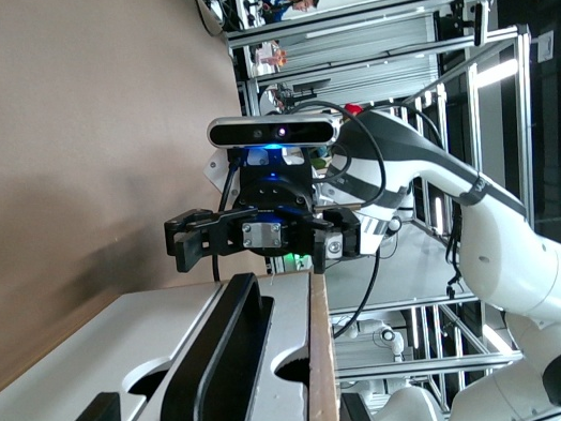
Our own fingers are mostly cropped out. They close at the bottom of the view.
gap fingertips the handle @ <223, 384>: 2.7 centimeters
